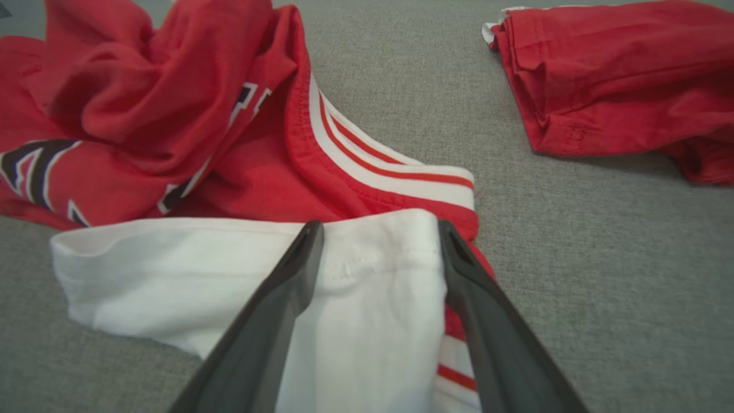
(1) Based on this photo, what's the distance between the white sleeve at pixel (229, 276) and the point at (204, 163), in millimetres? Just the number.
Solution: 40
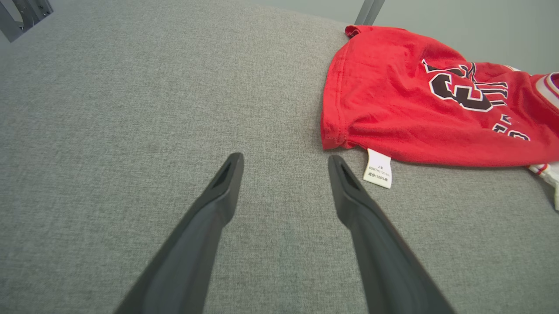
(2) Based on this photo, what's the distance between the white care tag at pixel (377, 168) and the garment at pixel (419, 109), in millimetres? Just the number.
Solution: 103
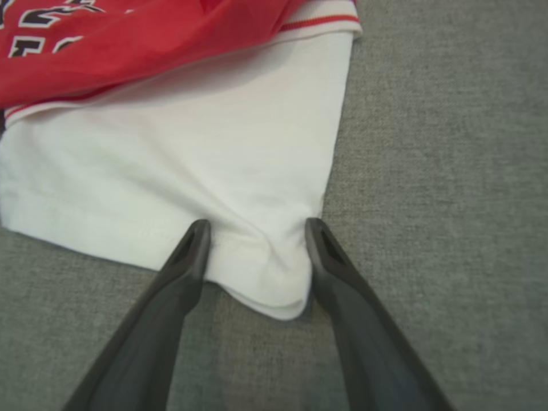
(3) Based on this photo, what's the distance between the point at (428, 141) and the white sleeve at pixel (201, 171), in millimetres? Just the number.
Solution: 81
